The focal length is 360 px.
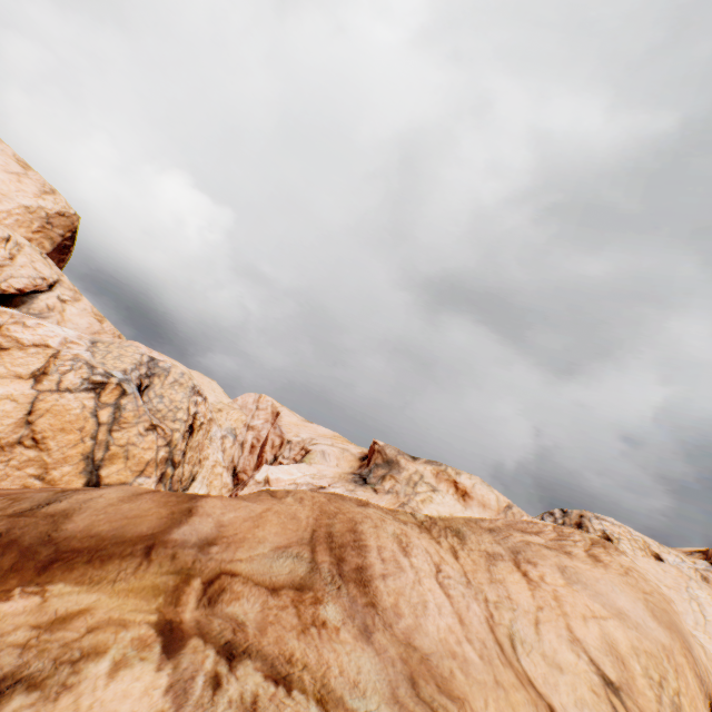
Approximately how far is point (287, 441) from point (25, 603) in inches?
1614

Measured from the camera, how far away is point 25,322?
26141 mm

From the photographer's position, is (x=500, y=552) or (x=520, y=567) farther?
(x=500, y=552)

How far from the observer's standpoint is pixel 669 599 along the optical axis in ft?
26.2

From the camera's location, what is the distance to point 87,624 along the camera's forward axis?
374cm

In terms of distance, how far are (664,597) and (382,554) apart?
6761 millimetres

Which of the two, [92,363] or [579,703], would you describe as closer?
[579,703]

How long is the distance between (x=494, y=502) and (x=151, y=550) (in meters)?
35.8

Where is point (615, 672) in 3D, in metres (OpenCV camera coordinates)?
(3.95, 4.82, 5.42)

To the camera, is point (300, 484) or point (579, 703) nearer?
point (579, 703)

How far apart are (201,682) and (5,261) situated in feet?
117

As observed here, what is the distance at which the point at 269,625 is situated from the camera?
4.12m

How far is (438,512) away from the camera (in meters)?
31.5

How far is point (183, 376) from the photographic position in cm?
3556

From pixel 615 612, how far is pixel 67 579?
28.3 ft

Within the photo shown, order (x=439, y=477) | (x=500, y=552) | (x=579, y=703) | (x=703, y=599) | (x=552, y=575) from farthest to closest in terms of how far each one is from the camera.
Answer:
(x=439, y=477) → (x=703, y=599) → (x=500, y=552) → (x=552, y=575) → (x=579, y=703)

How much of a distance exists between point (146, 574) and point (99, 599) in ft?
1.58

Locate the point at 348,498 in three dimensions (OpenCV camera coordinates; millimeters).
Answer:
(-177, 3492, 8695)

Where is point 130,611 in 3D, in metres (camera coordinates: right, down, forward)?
(-2.55, 2.89, 4.04)

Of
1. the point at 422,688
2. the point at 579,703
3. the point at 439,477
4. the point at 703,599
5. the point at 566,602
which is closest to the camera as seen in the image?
the point at 422,688

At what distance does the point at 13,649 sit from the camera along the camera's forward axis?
11.0ft

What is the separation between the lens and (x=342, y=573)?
5441 millimetres

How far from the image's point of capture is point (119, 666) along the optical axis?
3.39 metres
